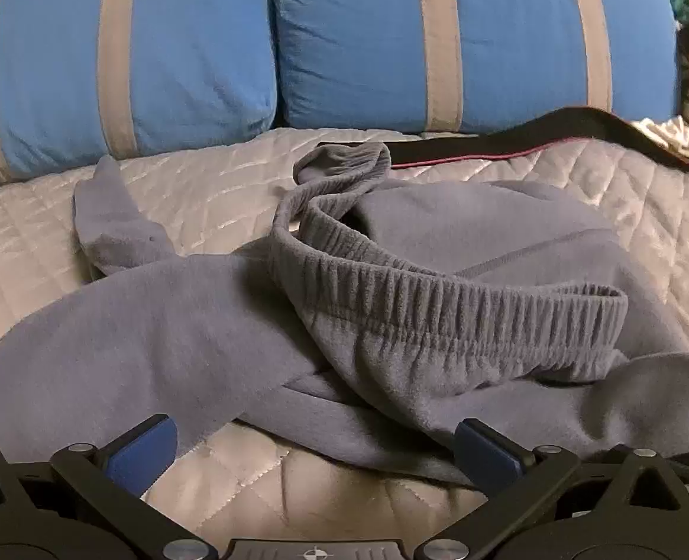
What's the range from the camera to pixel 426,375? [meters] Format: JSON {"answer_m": 0.166}
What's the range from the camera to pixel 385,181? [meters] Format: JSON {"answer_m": 0.295}
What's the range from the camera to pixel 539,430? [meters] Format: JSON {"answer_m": 0.156}
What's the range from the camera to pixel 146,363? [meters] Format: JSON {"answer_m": 0.193}
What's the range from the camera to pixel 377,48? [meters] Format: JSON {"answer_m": 0.458}
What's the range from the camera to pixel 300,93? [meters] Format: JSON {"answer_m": 0.491}
